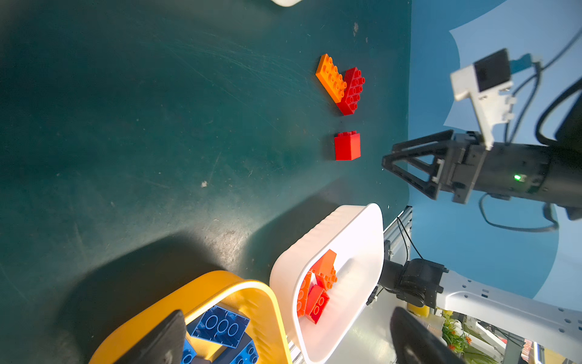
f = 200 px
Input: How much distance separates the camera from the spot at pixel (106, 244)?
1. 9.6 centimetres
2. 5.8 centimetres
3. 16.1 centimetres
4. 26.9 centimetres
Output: 3.
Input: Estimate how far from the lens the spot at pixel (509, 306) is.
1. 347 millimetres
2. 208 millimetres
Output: 1.
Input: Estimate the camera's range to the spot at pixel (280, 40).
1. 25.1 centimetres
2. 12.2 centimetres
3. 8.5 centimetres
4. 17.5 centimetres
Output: 1.
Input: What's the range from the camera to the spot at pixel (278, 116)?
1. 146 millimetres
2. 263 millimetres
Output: 2.
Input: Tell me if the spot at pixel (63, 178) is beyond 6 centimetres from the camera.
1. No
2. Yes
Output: 2.
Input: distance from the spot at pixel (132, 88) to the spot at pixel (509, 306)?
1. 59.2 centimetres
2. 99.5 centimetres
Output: 1.
